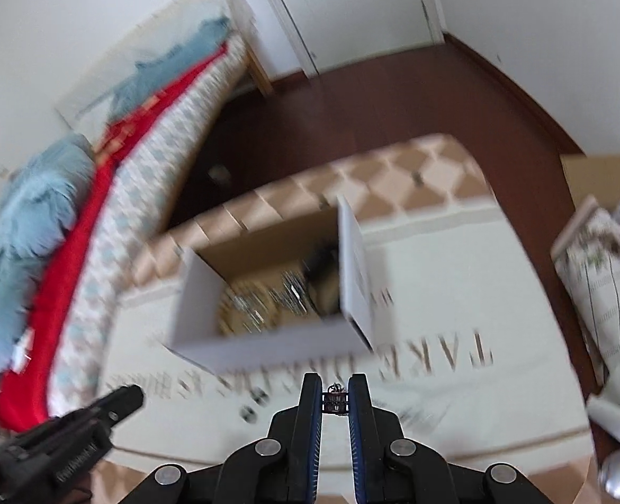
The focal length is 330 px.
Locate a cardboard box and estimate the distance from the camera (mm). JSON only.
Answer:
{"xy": [601, 173], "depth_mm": 484}

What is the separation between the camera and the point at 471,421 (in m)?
0.200

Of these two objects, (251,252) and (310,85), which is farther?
(310,85)

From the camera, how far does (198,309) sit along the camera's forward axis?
0.332 m

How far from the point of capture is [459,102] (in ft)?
3.956

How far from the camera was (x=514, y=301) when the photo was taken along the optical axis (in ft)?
0.794

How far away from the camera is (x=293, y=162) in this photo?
52.94 inches

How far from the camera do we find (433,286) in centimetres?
28.2

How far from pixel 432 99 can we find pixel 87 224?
1.377 meters

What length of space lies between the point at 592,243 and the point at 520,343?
1.424 ft

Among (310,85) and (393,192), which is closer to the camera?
(393,192)

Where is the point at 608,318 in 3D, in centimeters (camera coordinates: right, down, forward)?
(50.2, 8.9, 37.2)

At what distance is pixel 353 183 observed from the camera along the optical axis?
0.410 m

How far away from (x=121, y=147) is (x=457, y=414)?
4.308 feet

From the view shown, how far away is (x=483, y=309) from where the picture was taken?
25.0cm

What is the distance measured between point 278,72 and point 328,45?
0.378m

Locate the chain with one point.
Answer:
(335, 404)

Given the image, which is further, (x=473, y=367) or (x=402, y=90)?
(x=402, y=90)

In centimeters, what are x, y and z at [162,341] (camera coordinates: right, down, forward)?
(-19.4, 11.0, 38.5)
